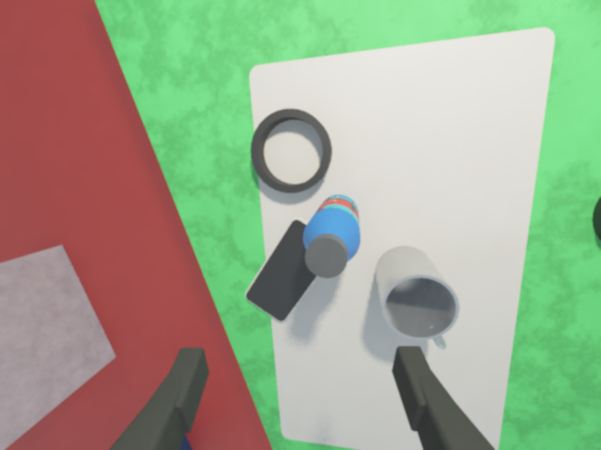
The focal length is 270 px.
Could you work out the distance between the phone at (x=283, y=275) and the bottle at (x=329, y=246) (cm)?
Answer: It comes to 19.2 cm.
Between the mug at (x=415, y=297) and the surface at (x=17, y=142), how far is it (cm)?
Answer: Looks like 194.4 cm.
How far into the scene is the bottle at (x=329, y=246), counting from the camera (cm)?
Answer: Somewhere near 18.9 cm.
